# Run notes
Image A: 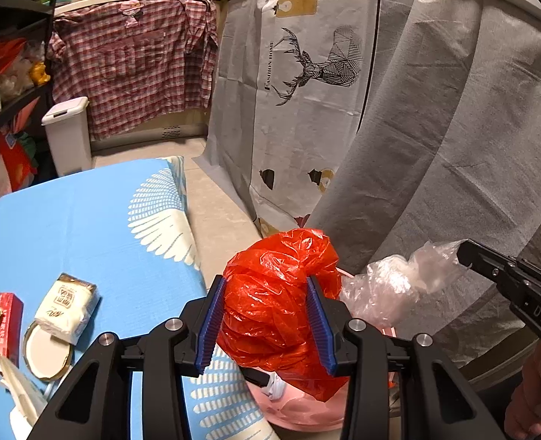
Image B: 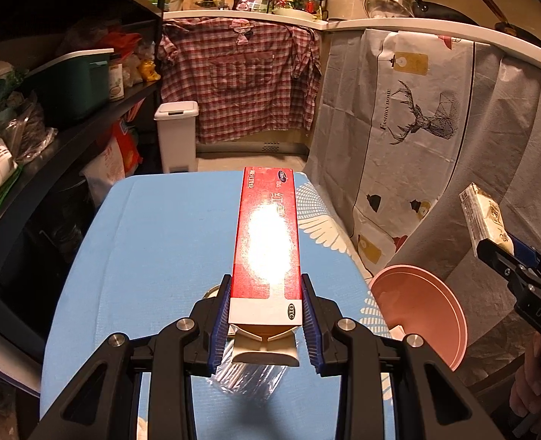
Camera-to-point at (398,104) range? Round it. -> 51 cm
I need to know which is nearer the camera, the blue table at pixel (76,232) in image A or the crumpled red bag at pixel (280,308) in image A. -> the crumpled red bag
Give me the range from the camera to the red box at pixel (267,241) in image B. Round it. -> 12 cm
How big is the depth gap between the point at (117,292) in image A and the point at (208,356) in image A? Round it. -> 14 cm
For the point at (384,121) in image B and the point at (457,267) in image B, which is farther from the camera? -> the point at (384,121) in image B
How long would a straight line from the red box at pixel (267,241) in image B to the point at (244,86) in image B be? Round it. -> 114 cm
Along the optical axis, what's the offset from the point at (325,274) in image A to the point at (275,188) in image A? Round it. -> 49 cm
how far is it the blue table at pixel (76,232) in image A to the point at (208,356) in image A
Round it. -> 32 cm
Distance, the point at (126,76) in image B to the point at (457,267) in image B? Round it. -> 120 cm
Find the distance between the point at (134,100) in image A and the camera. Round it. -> 85 cm
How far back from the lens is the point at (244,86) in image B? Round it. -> 103 cm
